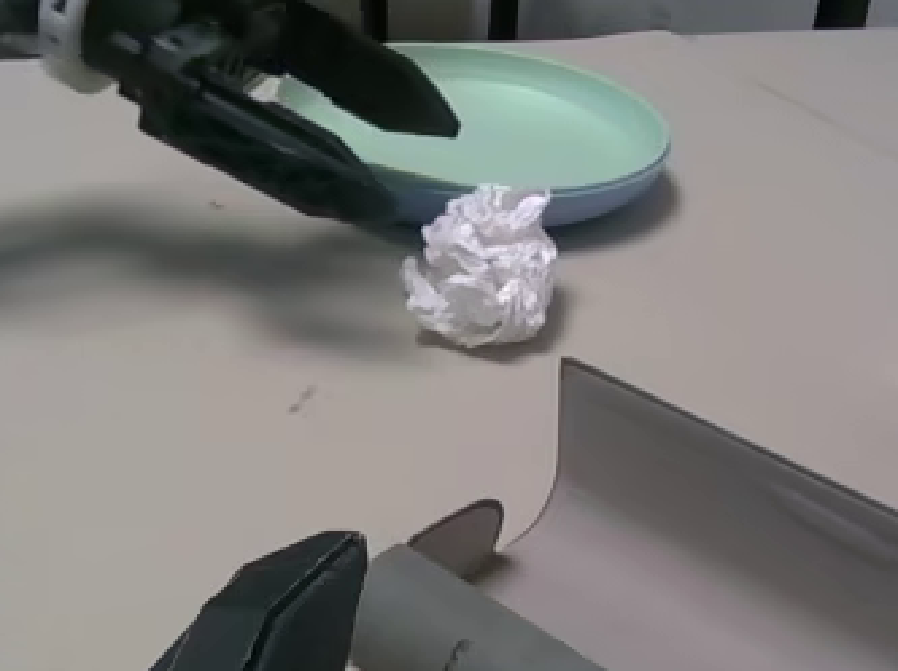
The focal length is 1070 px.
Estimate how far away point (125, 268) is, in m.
0.41
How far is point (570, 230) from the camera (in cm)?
48.4
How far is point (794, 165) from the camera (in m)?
0.59
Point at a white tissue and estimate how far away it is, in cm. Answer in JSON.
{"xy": [481, 289], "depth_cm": 37.5}
